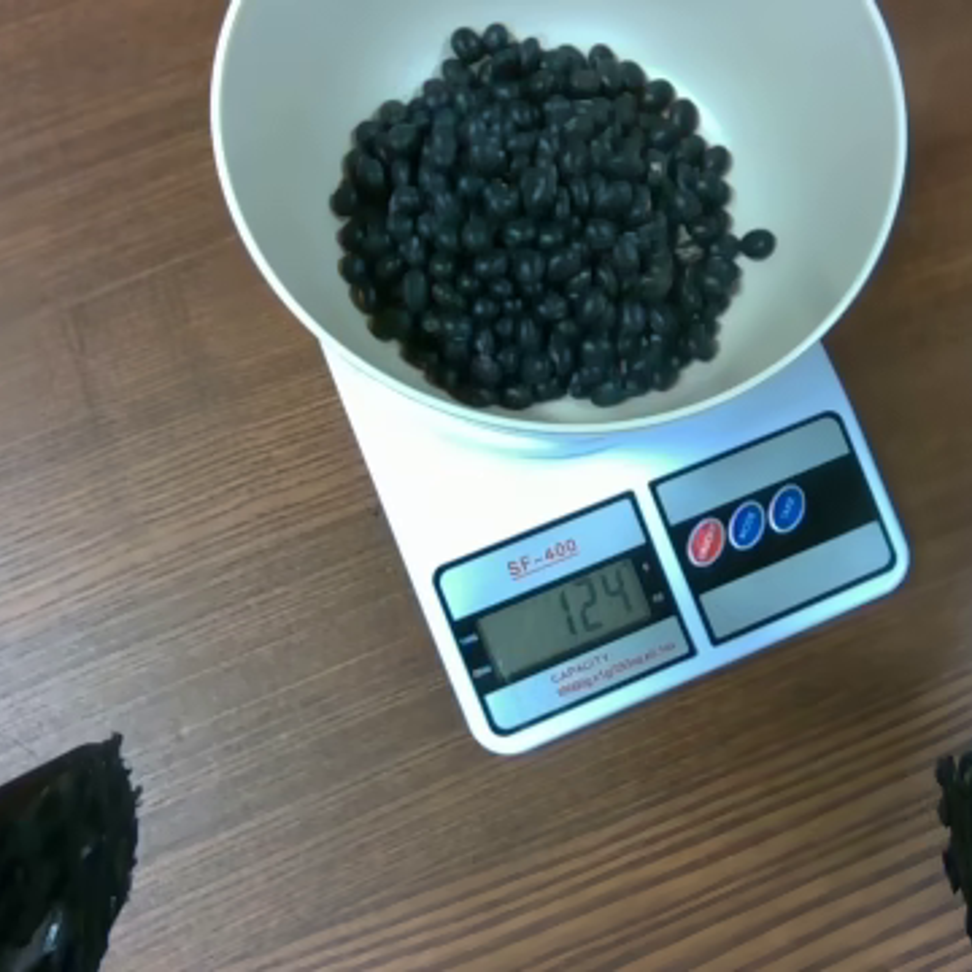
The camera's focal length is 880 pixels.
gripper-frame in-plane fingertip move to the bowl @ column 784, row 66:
6.4 centimeters right, 7.1 centimeters up.
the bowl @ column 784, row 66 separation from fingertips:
22.8 centimeters.
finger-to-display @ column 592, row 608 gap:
17.7 centimeters.
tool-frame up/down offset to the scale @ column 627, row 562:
6.9 centimeters down.
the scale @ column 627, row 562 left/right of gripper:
Right.
